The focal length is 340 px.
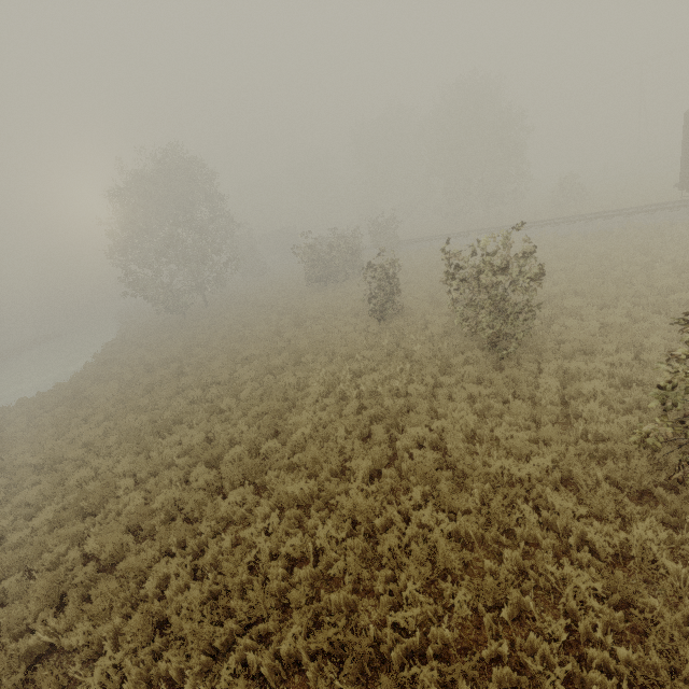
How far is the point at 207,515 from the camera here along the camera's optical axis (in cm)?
788

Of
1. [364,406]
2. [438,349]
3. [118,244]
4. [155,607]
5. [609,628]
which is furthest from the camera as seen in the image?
[118,244]

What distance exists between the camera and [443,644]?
4832mm

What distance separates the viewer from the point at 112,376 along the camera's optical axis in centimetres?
2105

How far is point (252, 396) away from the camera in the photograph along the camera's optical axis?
43.9 ft

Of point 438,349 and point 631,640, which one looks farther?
point 438,349

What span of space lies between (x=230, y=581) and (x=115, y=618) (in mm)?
2228

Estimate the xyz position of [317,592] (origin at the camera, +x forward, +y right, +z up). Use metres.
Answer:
(5.98, -0.48, -4.31)

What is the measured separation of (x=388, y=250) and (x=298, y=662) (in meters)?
33.4

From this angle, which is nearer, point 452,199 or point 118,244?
point 118,244

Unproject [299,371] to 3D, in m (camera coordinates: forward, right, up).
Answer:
(13.57, -1.76, -1.08)

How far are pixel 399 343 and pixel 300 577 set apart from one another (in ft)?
31.1

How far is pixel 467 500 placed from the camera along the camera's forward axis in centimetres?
660

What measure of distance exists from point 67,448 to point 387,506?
536 inches

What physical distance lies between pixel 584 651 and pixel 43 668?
873cm

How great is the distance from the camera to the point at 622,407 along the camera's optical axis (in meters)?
7.72

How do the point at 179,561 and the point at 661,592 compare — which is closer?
the point at 661,592

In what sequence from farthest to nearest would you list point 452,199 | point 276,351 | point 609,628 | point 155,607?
1. point 452,199
2. point 276,351
3. point 155,607
4. point 609,628

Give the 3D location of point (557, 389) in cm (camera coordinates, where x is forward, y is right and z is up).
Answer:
(913, 564, -118)

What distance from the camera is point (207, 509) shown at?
788cm

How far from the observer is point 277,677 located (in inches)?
194

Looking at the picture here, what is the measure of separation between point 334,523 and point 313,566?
0.81 metres
